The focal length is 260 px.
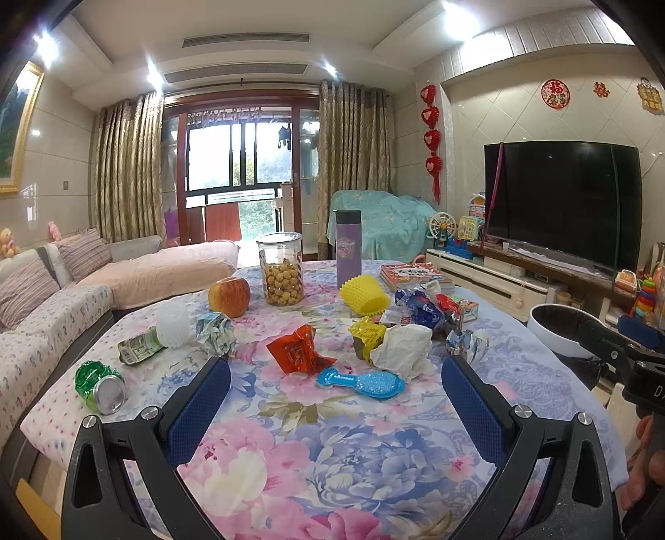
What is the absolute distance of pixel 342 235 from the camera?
579 mm

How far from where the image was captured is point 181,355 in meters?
0.34

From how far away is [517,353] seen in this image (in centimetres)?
32.0

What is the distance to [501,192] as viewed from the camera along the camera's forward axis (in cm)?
138.3

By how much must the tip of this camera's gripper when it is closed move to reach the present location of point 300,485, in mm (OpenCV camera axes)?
(-30, 133, 37)

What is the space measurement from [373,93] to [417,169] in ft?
3.56

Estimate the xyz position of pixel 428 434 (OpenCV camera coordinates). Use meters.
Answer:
(0.093, 0.149, 0.215)

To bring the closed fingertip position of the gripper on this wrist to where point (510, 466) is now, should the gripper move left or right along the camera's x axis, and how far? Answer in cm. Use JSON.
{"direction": "right", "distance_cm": 4.6}

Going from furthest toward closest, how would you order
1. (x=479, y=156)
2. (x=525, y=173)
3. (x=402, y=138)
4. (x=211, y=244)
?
1. (x=402, y=138)
2. (x=211, y=244)
3. (x=479, y=156)
4. (x=525, y=173)

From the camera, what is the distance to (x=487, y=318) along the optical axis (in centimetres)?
43.6

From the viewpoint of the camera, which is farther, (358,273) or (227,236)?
(227,236)

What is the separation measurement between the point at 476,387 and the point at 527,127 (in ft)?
6.64

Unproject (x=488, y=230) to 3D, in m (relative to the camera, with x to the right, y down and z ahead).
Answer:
(1.051, -0.386, 1.523)

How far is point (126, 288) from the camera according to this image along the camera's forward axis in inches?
51.00

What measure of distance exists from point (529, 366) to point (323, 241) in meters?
2.49

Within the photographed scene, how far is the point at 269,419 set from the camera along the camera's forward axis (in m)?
0.24

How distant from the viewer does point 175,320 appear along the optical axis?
1.125 feet

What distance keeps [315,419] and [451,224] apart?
200.1cm

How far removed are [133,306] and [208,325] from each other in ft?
5.18

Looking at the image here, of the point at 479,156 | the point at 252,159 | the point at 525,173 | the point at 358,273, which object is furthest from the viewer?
the point at 252,159

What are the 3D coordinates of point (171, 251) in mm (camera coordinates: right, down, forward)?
(-1389, -295, 1829)

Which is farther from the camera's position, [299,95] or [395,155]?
[395,155]

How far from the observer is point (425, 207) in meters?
2.08

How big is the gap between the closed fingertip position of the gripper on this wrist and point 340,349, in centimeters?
25.0

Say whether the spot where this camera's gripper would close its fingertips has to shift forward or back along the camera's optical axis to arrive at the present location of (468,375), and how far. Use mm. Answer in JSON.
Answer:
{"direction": "back", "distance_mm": 43}

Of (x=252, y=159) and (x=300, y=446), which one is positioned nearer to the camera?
(x=300, y=446)

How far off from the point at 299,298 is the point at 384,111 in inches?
111.94
